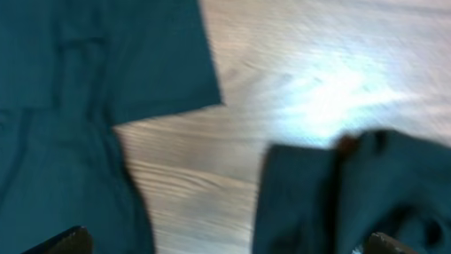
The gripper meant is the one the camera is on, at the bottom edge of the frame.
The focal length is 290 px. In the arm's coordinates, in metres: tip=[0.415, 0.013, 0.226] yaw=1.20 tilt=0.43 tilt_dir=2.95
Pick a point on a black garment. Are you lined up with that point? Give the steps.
Black garment: at (400, 187)
Spot straight below the gripper: (246, 164)
Error right in the image ~ 0.157 m
Error up in the image ~ -0.018 m
Image right, in the arm's axes = (cos(yaw), sin(yaw)) = (cos(1.20), sin(1.20)) = (0.362, 0.932)
Image up, in the arm's axes = (-sin(yaw), cos(yaw)) = (-0.932, 0.362)
Move = error right * image right + error up * image up = 0.157 * (0.362, 0.932) + (-0.018) * (-0.932, 0.362) = (0.074, 0.140) m
New position = tip + move = (0.415, 0.013) + (0.074, 0.140) = (0.489, 0.153) m
Length of the move = sqrt(0.074**2 + 0.140**2) = 0.158 m
Lined up (within 0.02 m)? 0.158 >= 0.02, so no
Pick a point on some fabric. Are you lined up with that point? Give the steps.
Fabric: at (93, 63)
Spot straight below the gripper: (246, 164)
Error right in the image ~ -0.170 m
Error up in the image ~ 0.112 m
Image right, in the arm's axes = (cos(yaw), sin(yaw)) = (cos(1.20), sin(1.20)) = (0.362, 0.932)
Image up, in the arm's axes = (-sin(yaw), cos(yaw)) = (-0.932, 0.362)
Move = error right * image right + error up * image up = -0.170 * (0.362, 0.932) + 0.112 * (-0.932, 0.362) = (-0.166, -0.118) m
New position = tip + move = (0.415, 0.013) + (-0.166, -0.118) = (0.249, -0.105) m
Length of the move = sqrt((-0.166)**2 + (-0.118)**2) = 0.204 m
Lined up (within 0.02 m)? 0.204 >= 0.02, so no
